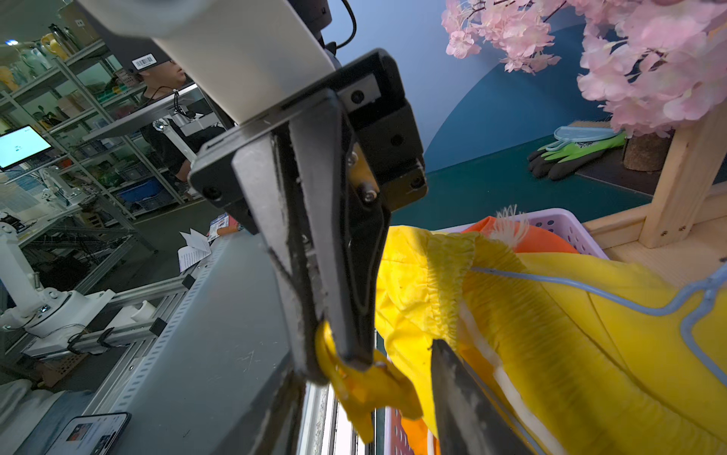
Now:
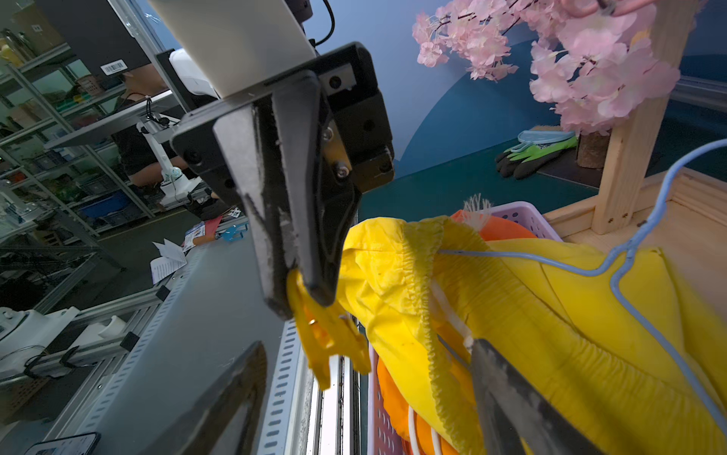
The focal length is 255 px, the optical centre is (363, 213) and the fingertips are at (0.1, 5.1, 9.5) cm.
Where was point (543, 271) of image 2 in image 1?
[592, 302]
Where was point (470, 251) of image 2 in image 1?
[503, 271]
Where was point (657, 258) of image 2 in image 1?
out of view
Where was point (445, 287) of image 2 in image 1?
[473, 307]
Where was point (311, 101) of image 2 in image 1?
[333, 127]
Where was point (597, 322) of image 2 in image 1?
[661, 372]
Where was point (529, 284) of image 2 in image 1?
[574, 316]
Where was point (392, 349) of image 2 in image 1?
[411, 366]
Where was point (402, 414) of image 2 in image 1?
[421, 435]
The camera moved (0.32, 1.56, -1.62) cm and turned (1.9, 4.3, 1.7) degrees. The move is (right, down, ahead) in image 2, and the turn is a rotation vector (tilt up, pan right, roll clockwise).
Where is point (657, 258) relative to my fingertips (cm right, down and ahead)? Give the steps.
Match in image 1: out of view, so can't triangulate
Depth ≈ 16.0 cm
Right of the camera = (x - centre x) · depth / focal length = (657 - 363) · 16.0 / 255 = 18.4 cm
Down from the camera = (y - centre y) · depth / focal length = (258 - 213) · 16.0 / 255 = 2.8 cm
From the fingertips = (right, down, depth) - fingertips = (18.4, 2.8, 16.0) - (0.1, 5.1, 9.5) = (18.3, -2.3, 6.5) cm
Would closing now pinch that exact spot? no
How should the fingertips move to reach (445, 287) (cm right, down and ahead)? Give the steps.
Match in image 1: (473, 307)
Lens distortion: small
Without the rotation = (473, 307) rotated by (-1.9, -4.3, -1.7) degrees = (455, 311)
Disparity in y = 311 - 287 = 24 px
Pixels from centre = 311 - 213 = 98 px
Depth = (focal length · move down - pixels from centre · move ahead) / disparity = (255 · 1.56 - 98 · (-1.62)) / 24 = (397.8 - (-158.76)) / 24 = 556.56 / 24 = 23.2 cm
Right of the camera ≈ 7.4 cm
Down from the camera ≈ 6.3 cm
From the fingertips = (right, down, depth) - fingertips = (7.4, 6.3, 23.2) - (0.1, 5.1, 9.5) = (7.3, 1.2, 13.7) cm
Would closing now pinch that exact spot? no
